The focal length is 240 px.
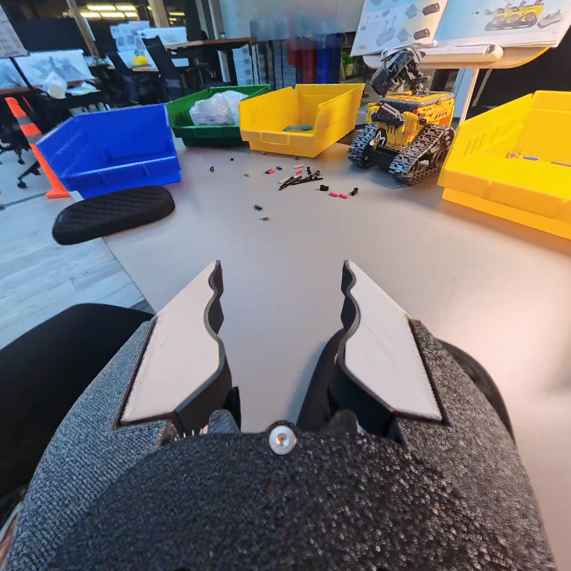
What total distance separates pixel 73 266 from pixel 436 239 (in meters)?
1.87

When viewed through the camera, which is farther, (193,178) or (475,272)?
(193,178)

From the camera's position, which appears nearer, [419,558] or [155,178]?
[419,558]

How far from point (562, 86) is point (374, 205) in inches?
85.94

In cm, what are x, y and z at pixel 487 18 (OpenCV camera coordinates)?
(33.0, -43.6, 39.1)

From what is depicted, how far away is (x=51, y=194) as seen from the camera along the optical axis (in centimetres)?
216.2

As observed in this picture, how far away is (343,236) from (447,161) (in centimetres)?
18.4

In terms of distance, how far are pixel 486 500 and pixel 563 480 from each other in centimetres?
17.3

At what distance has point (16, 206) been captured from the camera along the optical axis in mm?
2129

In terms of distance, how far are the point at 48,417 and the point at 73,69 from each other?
3.10m

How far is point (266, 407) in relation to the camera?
0.18 m

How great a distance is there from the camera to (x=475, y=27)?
0.40 metres

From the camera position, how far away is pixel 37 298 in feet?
4.19

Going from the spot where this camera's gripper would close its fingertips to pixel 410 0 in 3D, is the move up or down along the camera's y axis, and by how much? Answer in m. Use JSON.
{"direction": "up", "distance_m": 0.519}

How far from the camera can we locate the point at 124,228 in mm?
380

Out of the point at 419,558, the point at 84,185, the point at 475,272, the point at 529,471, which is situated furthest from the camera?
the point at 84,185

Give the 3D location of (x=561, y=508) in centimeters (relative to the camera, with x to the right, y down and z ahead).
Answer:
(15.4, 12.4, 13.3)

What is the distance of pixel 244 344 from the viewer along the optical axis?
22.2 centimetres

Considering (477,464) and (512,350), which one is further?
(512,350)

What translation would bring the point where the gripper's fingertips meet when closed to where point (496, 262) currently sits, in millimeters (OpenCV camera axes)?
(242, -12, 122)

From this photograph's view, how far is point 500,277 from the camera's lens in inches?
10.14

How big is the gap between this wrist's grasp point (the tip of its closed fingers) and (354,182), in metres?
0.37

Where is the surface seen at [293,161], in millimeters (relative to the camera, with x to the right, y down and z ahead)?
(20, -285, 552)

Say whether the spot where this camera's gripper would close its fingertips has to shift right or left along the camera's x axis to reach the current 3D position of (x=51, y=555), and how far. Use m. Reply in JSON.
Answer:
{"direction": "left", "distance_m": 0.039}

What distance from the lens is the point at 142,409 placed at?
0.06 m

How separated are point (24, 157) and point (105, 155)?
407.7 centimetres

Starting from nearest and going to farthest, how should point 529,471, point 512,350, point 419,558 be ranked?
1. point 419,558
2. point 529,471
3. point 512,350
